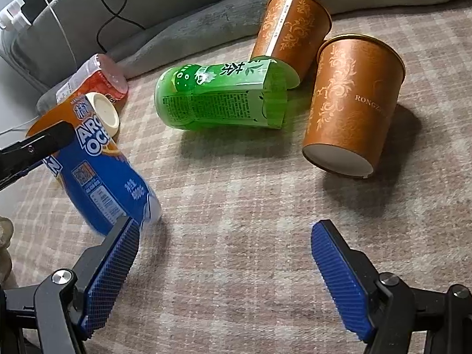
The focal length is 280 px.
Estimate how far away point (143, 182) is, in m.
0.218
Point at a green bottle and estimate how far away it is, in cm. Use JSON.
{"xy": [246, 92], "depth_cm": 21.0}
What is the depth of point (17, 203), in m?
0.436
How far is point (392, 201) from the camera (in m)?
0.159
